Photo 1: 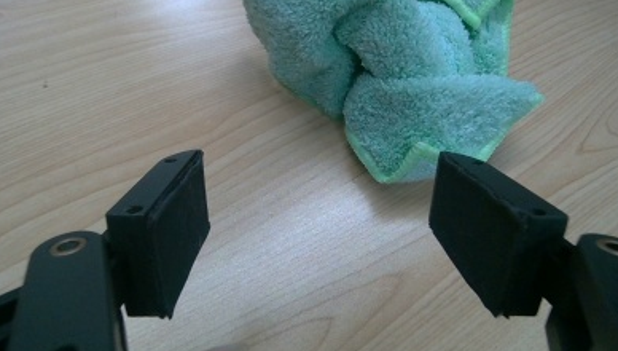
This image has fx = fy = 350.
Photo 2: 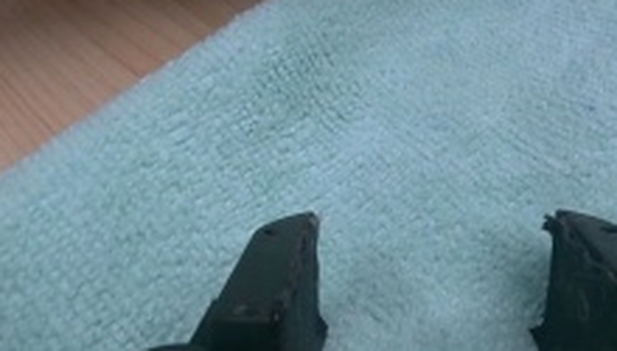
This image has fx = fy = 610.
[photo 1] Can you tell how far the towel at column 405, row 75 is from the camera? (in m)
0.163
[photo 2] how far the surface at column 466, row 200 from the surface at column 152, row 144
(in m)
0.064
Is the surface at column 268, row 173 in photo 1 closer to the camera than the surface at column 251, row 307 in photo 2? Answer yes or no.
no
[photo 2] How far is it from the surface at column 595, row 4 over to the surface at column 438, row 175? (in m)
0.064
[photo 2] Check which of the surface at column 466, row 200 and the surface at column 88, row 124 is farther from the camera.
surface at column 88, row 124
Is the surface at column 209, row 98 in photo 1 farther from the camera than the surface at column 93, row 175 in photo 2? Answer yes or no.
yes
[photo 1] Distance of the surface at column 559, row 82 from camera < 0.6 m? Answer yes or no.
yes
